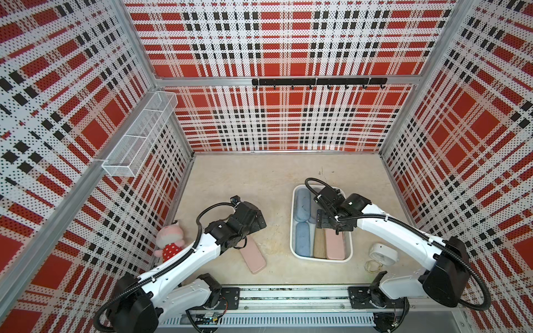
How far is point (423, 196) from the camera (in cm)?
93.7
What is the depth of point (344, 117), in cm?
111.2
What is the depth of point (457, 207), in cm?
76.1
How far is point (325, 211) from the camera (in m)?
0.643
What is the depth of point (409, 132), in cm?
103.8
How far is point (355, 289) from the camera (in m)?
0.761
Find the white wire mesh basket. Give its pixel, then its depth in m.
(127, 158), 0.698 m
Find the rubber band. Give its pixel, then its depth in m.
(380, 265), 0.814 m
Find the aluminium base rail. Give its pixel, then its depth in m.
(348, 303), 0.743 m
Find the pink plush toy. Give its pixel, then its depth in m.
(166, 235), 0.835 m
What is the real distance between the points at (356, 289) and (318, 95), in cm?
85.7
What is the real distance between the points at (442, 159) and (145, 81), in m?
1.284
